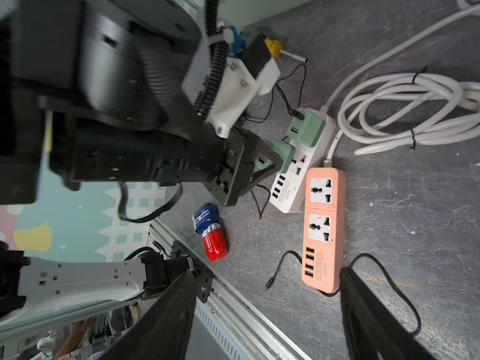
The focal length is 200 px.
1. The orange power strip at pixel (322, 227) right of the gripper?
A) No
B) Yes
B
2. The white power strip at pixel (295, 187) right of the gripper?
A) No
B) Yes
B
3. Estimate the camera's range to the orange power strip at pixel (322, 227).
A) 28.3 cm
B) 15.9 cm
A
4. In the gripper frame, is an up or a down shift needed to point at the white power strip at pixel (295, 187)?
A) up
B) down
B
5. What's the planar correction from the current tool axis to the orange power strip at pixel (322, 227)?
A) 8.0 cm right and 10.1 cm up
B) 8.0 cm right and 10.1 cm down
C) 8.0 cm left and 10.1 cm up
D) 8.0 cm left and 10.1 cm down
B
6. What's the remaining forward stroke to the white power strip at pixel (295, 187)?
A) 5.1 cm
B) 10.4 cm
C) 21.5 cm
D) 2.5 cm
C
